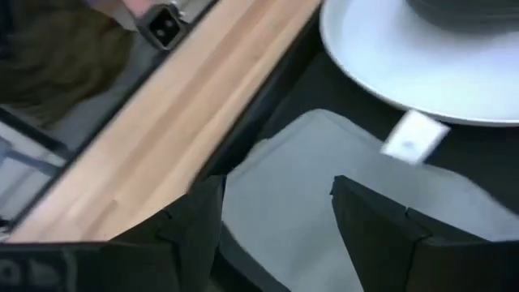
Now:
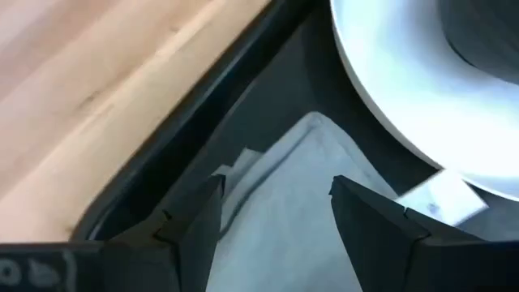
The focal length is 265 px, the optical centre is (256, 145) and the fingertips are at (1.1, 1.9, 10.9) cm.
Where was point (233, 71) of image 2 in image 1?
[270, 90]
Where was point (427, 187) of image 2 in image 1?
[403, 130]
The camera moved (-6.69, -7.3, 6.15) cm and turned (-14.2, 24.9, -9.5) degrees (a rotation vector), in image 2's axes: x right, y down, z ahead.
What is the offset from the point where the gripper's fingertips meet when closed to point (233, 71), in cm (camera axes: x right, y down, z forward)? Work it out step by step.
Match in image 1: (270, 90)
Lens distortion: small
With the camera's turn undone = (270, 90) rotated by (14.2, -24.9, 9.5) degrees = (162, 2)
Shift in x = 162 - 233 = -71 px
Pixels from centre = 162 - 256 = -94 px
Depth = (focal length * move right - pixels from centre * move ahead) / shift = (265 * (-6.69) - (-94) * 6.15) / (-71) = (-1772.85 - (-578.1)) / (-71) = -1194.75 / (-71) = 16.8 cm
Right of the camera = (x - centre x) * depth / focal length = (233 - 256) * 16.8 / 265 = -1.5 cm
Down from the camera = (y - centre y) * depth / focal length = (71 - 145) * 16.8 / 265 = -4.7 cm
Offset = (right, down, depth) - fingertips = (-1.5, -4.7, 16.8) - (1.1, 1.9, 10.9) = (-2.6, -6.6, 5.9) cm
If I closed now, would that point be between the fingertips? no
